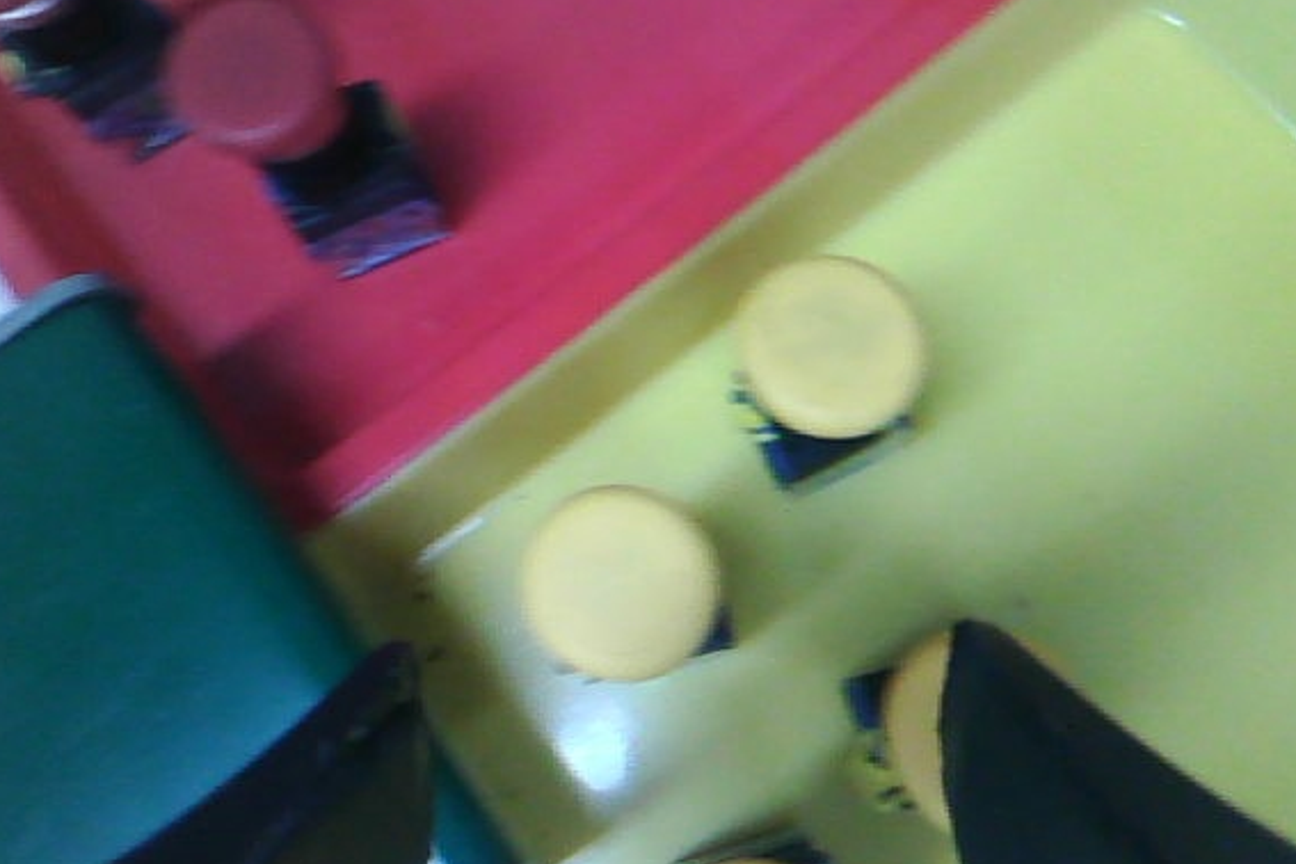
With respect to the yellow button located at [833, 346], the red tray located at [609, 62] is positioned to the left in the frame.
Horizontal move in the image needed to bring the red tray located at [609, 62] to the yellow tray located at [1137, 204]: right.
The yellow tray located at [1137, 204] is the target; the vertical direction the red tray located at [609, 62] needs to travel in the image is down.
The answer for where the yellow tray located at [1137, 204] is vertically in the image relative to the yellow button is up.
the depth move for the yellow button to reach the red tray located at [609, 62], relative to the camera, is farther
